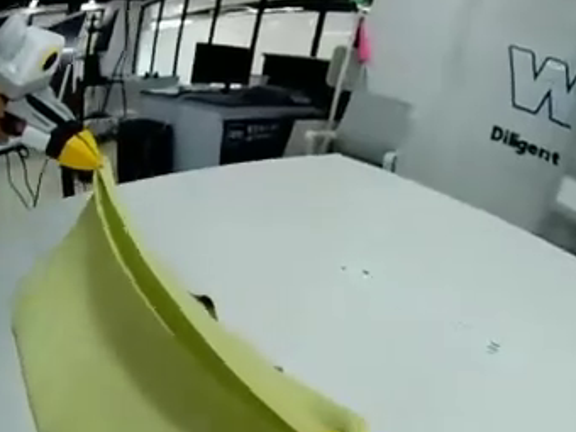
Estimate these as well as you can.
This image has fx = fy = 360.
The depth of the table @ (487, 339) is 369 millimeters.
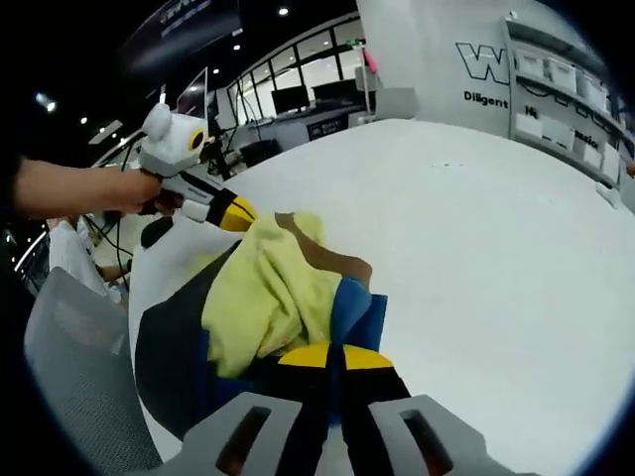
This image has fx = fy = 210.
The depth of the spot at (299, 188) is 362 millimeters.
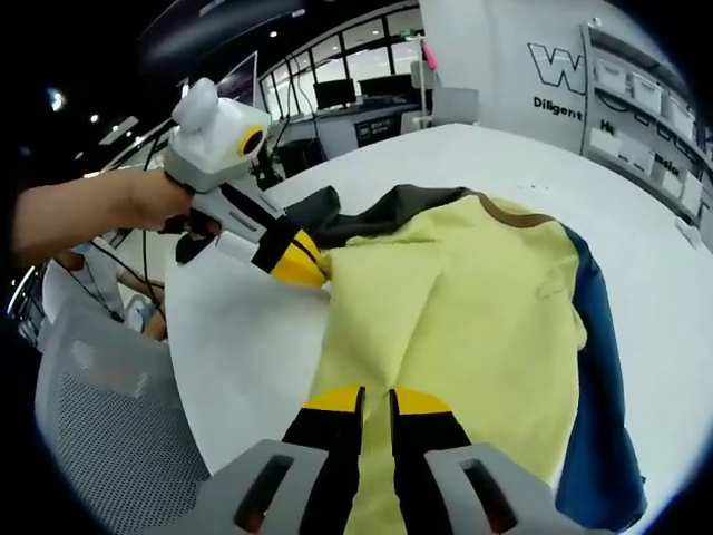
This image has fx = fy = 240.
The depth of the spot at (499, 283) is 197 millimeters.
